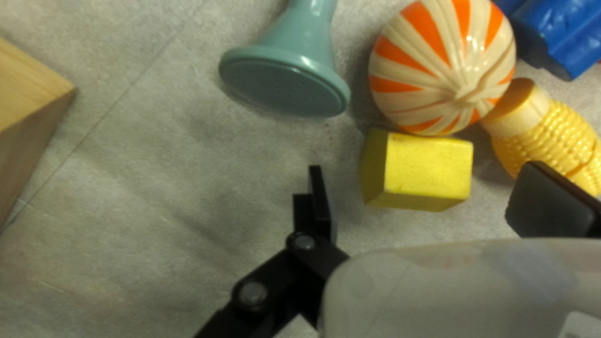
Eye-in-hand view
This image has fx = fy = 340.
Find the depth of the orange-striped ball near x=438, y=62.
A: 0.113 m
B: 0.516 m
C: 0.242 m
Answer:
A: 0.113 m
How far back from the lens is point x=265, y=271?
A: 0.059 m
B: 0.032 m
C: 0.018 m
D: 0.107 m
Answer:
D: 0.107 m
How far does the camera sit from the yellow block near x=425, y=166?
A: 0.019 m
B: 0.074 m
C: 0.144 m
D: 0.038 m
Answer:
C: 0.144 m
